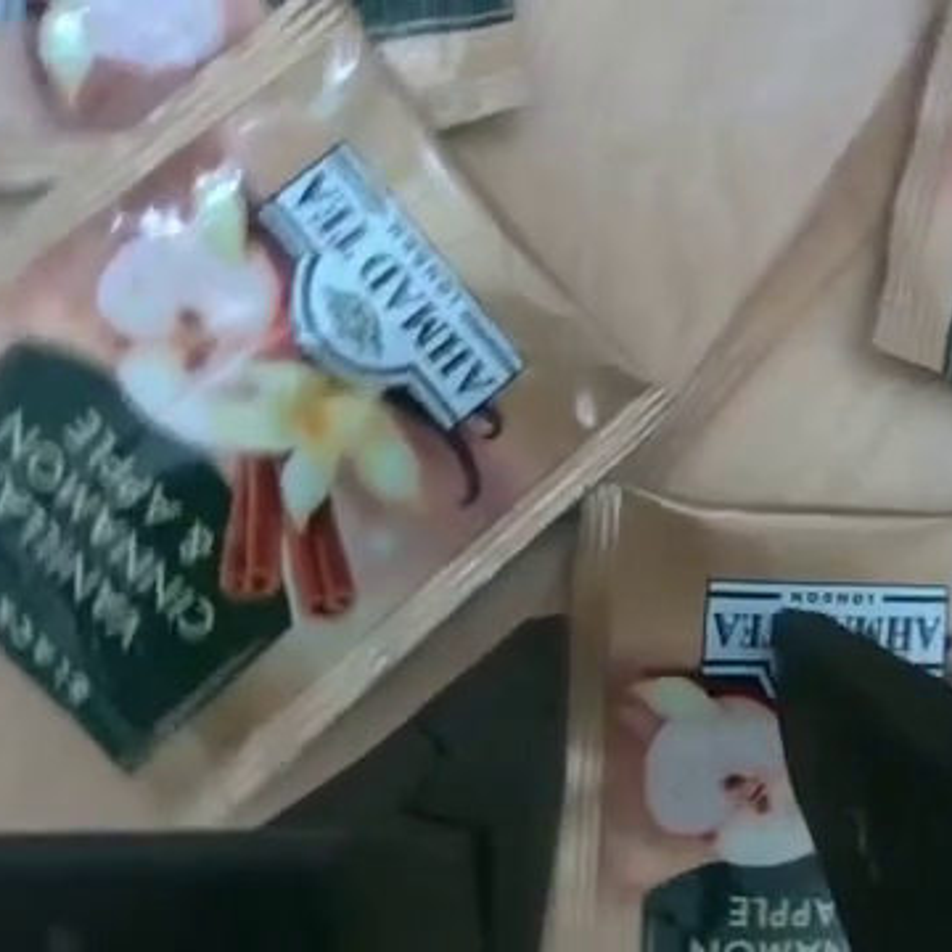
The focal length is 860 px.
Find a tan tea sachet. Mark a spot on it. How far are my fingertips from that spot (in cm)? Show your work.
Where the fingertips would meet: pixel (662, 634), depth ≈ 11.0 cm
Tan tea sachet: pixel (226, 419), depth ≈ 7.2 cm
Ahead = object depth - fingertip depth = 7.2 - 11.0 = -3.8 cm
Right of the fingertips ≈ -4.0 cm
Down from the fingertips ≈ -2.5 cm
Distance = √(ahead² + right² + down²) = √((-3.8)² + (-4.0)² + (-2.5)²) = 6.1 cm
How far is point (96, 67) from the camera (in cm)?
7.0
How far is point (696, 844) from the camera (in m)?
0.083
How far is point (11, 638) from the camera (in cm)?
6.8
